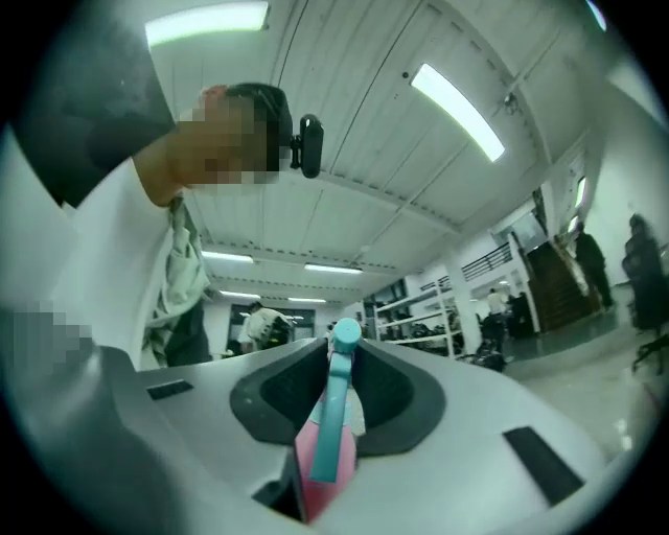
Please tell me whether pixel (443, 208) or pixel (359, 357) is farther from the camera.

pixel (443, 208)

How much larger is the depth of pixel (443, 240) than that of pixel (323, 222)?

0.45 m

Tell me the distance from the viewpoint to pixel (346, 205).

2.22 m

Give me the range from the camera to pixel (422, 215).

2.21 m

